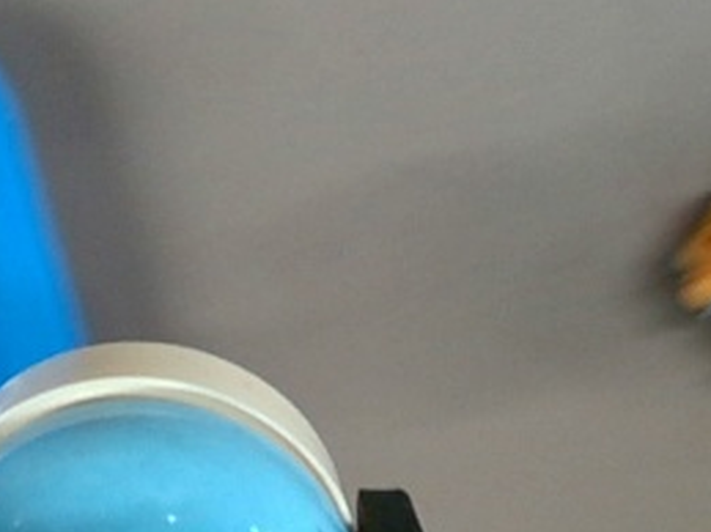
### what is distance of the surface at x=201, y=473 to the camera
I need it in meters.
About 0.129 m.

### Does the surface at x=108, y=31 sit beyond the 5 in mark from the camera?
Yes.

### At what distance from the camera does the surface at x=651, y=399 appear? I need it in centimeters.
About 28.8 cm.

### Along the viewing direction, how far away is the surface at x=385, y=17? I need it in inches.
About 9.6 in.

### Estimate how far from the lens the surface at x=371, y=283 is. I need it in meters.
About 0.265 m.

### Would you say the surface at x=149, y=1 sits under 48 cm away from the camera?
Yes.

